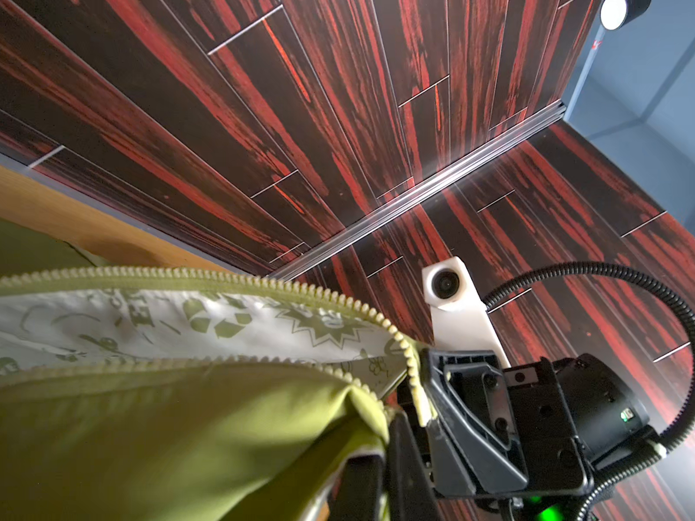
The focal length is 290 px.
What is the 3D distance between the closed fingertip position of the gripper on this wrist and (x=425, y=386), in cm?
3.0

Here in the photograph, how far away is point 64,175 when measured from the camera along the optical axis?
1.529 ft

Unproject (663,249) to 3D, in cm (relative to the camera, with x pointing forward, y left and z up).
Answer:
(55.9, -68.8, 2.3)

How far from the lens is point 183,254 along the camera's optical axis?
59.9 cm

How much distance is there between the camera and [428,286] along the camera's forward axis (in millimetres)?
216

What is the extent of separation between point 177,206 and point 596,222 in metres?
0.891

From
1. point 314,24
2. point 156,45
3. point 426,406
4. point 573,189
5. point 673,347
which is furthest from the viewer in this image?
point 573,189

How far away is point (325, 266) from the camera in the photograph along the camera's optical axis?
2.791 ft

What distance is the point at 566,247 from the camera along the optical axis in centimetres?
63.2

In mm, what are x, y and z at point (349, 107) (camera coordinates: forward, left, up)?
(526, -8, 252)

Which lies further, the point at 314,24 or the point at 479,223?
the point at 479,223

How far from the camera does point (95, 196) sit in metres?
0.507

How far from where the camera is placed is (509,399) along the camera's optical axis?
152 mm

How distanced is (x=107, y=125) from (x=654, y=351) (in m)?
0.993

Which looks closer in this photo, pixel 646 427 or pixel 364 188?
pixel 646 427

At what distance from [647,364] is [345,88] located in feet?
2.481

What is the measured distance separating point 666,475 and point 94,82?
104.4 centimetres

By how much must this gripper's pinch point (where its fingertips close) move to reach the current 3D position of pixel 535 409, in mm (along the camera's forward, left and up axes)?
(56, -93, -24)

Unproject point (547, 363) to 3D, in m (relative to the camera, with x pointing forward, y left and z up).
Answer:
(0.163, -0.122, -0.059)

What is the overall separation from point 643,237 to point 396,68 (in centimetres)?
63.4

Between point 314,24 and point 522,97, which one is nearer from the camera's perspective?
point 314,24

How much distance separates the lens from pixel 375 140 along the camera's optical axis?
2.002 ft

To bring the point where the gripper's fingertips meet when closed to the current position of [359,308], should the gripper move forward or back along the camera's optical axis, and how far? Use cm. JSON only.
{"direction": "forward", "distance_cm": 2.6}

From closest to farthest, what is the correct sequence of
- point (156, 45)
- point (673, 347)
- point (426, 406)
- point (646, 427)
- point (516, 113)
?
1. point (426, 406)
2. point (646, 427)
3. point (156, 45)
4. point (673, 347)
5. point (516, 113)

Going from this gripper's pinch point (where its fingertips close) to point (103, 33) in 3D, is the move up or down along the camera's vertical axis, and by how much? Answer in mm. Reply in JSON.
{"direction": "up", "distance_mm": 282}

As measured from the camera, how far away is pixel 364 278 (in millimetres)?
793

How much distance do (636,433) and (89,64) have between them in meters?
0.620
